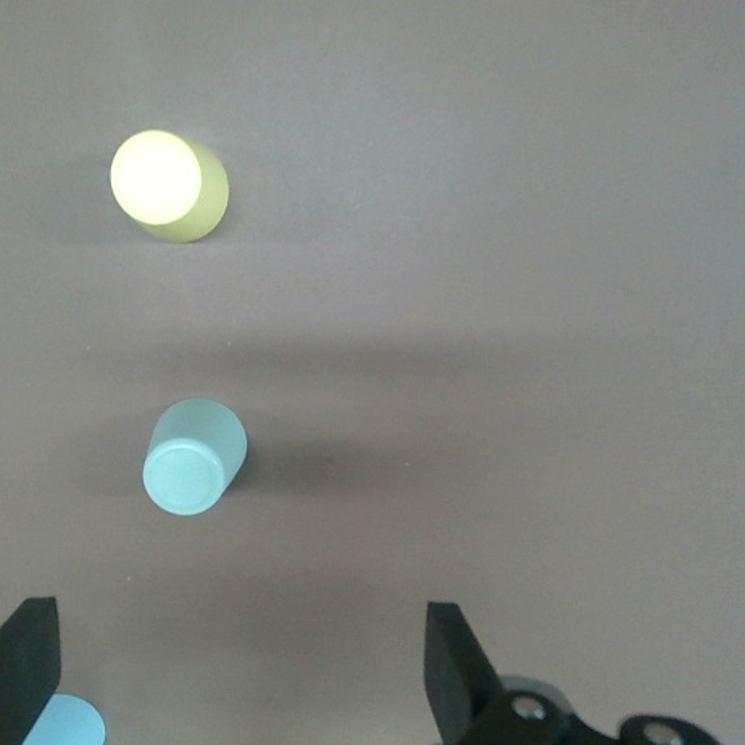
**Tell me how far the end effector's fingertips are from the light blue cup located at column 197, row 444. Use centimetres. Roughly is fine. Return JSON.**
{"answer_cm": 26}

